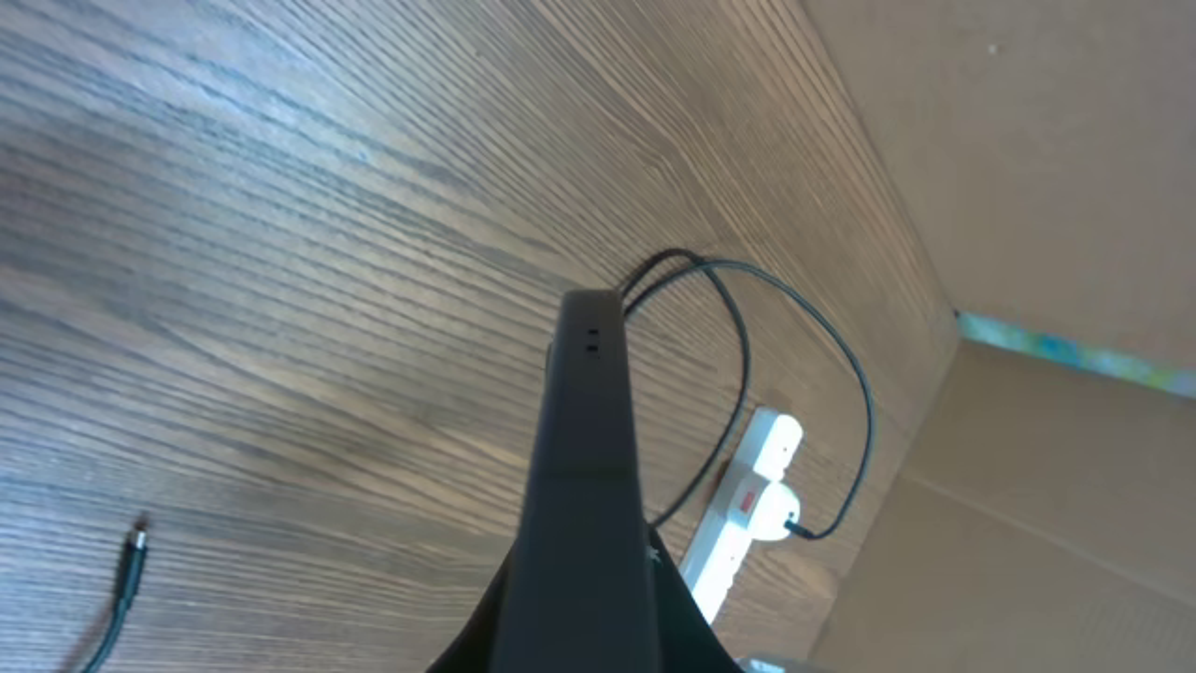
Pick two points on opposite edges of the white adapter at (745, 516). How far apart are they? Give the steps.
True size ≈ 6.7 cm
Opposite edges: (713, 501), (785, 536)
Apparent size = √((785 − 713)² + (536 − 501)²) = 80 px
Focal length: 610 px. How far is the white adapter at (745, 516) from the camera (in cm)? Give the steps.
Distance from the camera = focal length × true size / apparent size = 610 × 6.7 / 80 = 51.1 cm
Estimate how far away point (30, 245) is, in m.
0.210
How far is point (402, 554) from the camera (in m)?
0.346
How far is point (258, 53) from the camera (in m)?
0.237
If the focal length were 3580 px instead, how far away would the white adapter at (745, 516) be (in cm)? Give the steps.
Distance from the camera = focal length × true size / apparent size = 3580 × 6.7 / 80 = 299.8 cm
